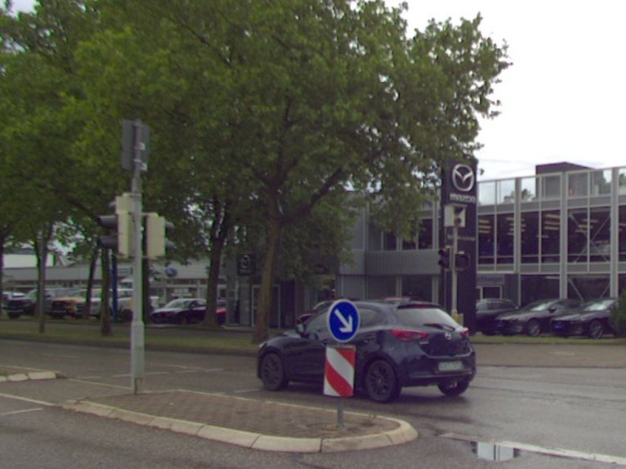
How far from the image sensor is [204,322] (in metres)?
38.7

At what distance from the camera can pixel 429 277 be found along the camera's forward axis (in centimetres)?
3982

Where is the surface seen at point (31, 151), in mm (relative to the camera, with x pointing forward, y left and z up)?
(26547, 8064, 2312)

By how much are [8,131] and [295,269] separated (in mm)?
11957

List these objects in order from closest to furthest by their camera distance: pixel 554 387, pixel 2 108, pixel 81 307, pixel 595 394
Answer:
pixel 595 394
pixel 554 387
pixel 2 108
pixel 81 307

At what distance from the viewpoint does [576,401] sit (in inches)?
454

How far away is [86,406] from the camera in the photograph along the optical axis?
440 inches

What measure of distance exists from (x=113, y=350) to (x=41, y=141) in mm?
7097

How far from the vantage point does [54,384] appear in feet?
51.3

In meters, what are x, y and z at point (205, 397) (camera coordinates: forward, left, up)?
(12.19, 1.49, -2.28)

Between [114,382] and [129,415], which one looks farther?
[114,382]

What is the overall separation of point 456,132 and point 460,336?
1645 centimetres

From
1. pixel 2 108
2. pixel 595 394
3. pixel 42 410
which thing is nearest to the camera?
pixel 42 410

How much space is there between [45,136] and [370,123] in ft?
36.7

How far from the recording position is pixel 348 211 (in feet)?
122

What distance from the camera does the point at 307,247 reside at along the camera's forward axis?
3858cm

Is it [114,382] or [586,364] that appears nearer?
[114,382]

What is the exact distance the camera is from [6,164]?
2729cm

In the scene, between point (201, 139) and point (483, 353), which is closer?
point (483, 353)

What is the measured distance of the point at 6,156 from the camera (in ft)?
89.6

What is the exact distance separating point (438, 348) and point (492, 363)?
31.3 inches

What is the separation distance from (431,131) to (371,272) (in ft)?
65.7

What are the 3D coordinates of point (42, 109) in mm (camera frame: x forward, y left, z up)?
(31003, 9043, 4141)
